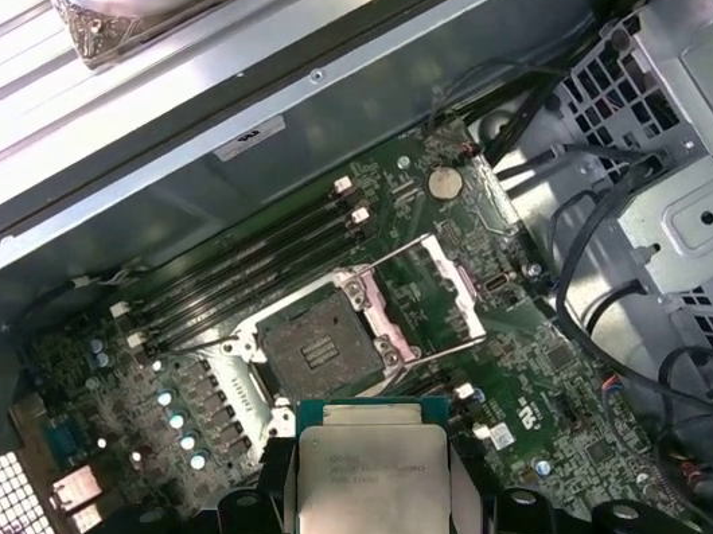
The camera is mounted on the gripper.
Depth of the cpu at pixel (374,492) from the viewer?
Approximately 15.3 cm

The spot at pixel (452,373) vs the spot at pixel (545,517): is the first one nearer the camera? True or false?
False

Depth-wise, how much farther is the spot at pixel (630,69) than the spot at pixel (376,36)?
Approximately 8.8 cm

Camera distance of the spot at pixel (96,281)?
Approximately 28.7 cm

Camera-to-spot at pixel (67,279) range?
Approximately 26.4 cm

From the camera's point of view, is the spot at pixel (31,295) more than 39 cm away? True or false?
False

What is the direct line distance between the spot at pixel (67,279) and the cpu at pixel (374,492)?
Approximately 19.6 cm

